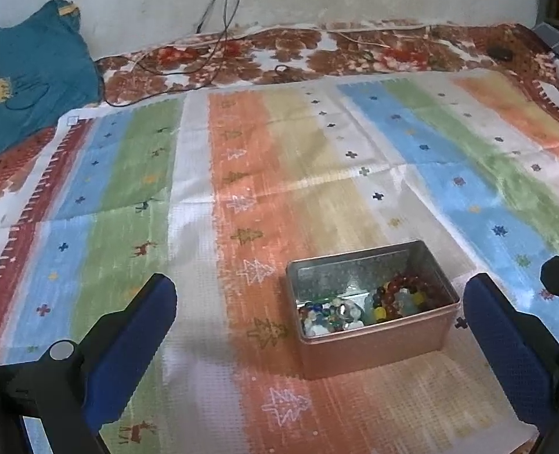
The distance between the camera and the point at <135, 259> comes out to 428mm.
Checking the small metal tin at pixel <313, 347> against the point at <451, 233>, the one with less depth is the small metal tin at pixel <313, 347>.
Looking through the camera, the striped cloth at pixel <127, 215> is about 489mm away.
The camera sees the point at <527, 183> at a depth of 489mm.
